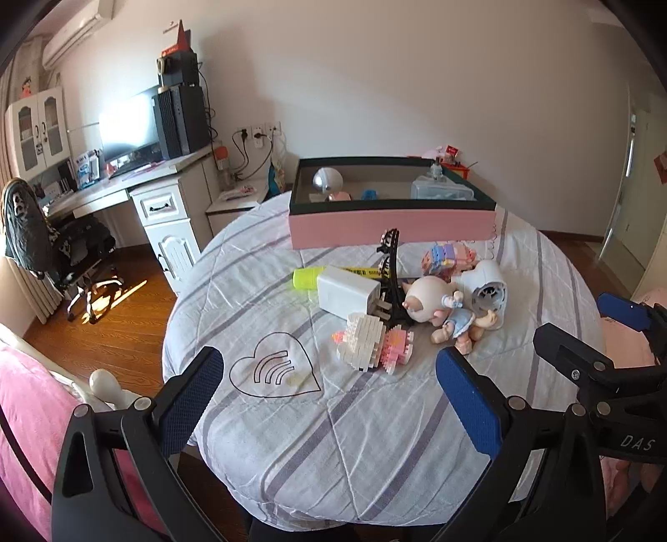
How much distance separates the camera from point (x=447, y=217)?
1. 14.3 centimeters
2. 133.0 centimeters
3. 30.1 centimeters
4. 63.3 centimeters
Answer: 3
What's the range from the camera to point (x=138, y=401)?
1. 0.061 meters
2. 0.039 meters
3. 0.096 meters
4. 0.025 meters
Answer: 1
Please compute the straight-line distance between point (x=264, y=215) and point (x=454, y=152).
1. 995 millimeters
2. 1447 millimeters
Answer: 2
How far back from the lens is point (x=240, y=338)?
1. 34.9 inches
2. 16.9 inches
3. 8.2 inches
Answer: 3
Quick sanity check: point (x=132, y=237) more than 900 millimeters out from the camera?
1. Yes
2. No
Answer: 1
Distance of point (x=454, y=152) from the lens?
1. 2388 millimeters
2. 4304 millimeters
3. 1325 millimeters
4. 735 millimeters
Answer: 3
